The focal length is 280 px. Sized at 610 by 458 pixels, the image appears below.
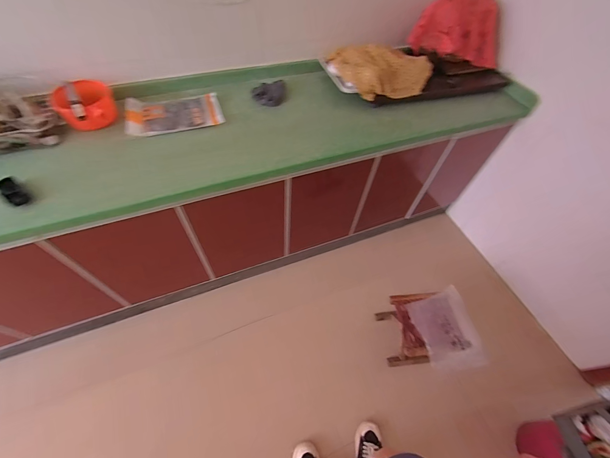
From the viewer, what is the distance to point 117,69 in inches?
41.95

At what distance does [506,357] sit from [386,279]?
908 mm

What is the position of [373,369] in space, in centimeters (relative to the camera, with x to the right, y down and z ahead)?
(33.0, 67.7, 135.1)

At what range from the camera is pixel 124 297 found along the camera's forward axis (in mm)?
1145

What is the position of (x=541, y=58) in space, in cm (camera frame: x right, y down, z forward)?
(100.7, -72.4, 118.6)

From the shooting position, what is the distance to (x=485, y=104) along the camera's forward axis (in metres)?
1.37

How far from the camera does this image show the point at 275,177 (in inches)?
36.53

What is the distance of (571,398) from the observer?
1.47 meters

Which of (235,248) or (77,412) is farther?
(77,412)

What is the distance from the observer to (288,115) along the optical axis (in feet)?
3.34

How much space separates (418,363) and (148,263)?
125.5 centimetres

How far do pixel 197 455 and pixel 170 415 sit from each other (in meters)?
0.30

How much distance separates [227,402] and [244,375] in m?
0.20

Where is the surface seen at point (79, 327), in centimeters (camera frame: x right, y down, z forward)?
(-105.1, 45.7, 130.1)

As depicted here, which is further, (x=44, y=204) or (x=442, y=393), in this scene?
(x=442, y=393)

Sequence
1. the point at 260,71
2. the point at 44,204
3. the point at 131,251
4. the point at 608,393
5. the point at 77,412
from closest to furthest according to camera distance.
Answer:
1. the point at 44,204
2. the point at 131,251
3. the point at 260,71
4. the point at 608,393
5. the point at 77,412

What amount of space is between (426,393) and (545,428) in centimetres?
40.9

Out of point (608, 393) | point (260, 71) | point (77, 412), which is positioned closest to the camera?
point (260, 71)

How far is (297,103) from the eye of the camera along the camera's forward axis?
109.2 centimetres

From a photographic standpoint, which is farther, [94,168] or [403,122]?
[403,122]

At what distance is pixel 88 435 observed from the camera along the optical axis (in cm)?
169.5

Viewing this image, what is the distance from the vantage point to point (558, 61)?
110.7 cm

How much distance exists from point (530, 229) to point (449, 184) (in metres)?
0.55
